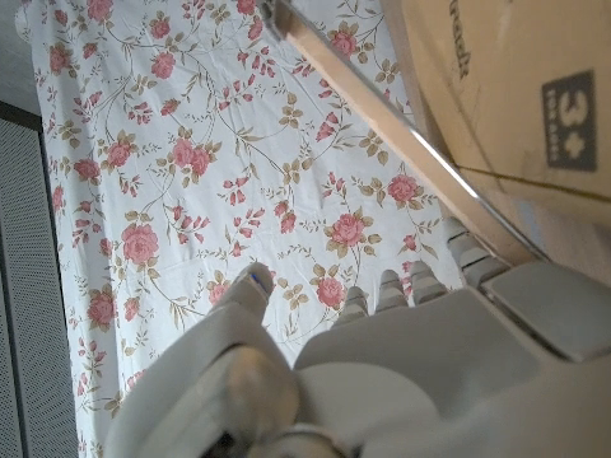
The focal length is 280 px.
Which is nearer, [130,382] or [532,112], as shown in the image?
[532,112]

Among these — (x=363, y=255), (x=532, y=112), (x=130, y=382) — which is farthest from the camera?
(x=130, y=382)

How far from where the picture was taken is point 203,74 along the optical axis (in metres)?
0.64

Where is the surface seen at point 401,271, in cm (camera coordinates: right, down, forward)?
(16.8, 6.8, 47.9)

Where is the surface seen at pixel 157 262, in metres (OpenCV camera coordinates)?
(-0.308, 0.066, 0.611)

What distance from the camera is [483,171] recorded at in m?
0.12

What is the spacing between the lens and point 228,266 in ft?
1.87

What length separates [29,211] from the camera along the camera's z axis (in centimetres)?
124.2

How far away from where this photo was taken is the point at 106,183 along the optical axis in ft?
2.18

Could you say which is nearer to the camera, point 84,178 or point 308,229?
point 308,229

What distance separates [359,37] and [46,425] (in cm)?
161.2

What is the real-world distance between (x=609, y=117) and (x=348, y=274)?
0.46 metres

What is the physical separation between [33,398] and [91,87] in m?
1.11

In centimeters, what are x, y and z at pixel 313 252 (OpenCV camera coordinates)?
(1.7, 4.1, 52.6)

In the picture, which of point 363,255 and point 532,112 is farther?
point 363,255

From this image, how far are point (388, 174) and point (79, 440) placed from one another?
0.80 metres

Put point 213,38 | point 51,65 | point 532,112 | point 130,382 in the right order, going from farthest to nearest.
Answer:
point 51,65 → point 213,38 → point 130,382 → point 532,112

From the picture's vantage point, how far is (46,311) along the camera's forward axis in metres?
1.21

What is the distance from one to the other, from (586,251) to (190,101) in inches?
27.34

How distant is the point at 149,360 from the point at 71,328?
0.21 metres

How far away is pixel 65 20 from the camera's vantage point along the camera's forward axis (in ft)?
2.56

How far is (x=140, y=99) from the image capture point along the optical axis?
68.2 centimetres

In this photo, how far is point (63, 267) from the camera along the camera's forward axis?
26.66 inches
